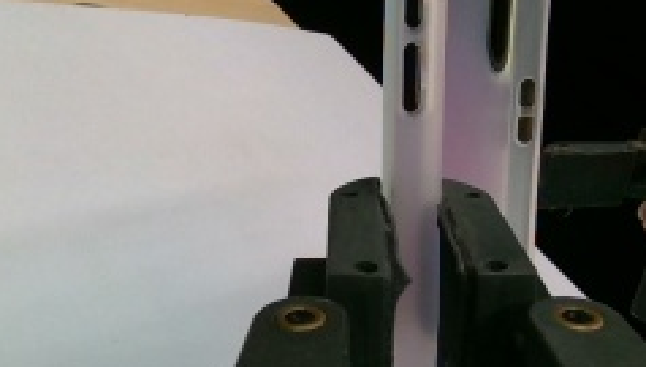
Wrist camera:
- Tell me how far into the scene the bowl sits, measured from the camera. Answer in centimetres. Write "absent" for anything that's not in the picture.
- absent
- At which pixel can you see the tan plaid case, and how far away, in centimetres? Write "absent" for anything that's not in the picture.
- absent
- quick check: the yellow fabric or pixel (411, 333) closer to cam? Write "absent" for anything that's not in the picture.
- absent
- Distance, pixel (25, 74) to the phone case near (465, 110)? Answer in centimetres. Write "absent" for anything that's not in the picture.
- 28.8 cm.
